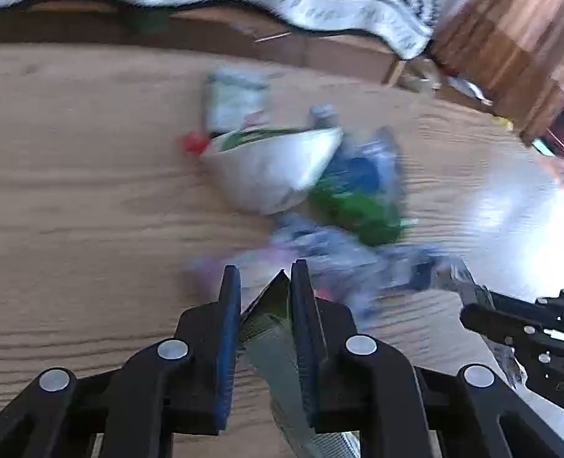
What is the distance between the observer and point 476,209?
0.39 metres

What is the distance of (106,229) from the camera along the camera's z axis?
226 millimetres

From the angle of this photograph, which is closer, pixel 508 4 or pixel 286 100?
pixel 286 100

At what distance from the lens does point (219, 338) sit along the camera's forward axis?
0.280 ft

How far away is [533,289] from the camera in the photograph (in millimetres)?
349

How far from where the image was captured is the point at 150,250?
23.0 cm

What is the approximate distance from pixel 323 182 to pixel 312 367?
0.702 ft

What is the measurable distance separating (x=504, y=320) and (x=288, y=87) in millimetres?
320

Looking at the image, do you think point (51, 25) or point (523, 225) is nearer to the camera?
point (523, 225)

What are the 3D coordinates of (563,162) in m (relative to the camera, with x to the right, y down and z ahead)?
(1.897, -0.372, 2.057)

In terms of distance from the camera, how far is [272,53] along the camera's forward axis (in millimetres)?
1416

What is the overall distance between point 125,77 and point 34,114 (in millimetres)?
98

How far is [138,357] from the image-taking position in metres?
0.07

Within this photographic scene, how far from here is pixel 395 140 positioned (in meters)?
0.42

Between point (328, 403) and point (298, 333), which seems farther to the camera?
point (298, 333)

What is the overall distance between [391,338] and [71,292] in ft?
0.68

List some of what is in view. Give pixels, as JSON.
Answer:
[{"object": "flat wrapper", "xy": [291, 407]}]

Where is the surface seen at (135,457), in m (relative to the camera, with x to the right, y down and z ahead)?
(-0.022, 0.038, 0.051)
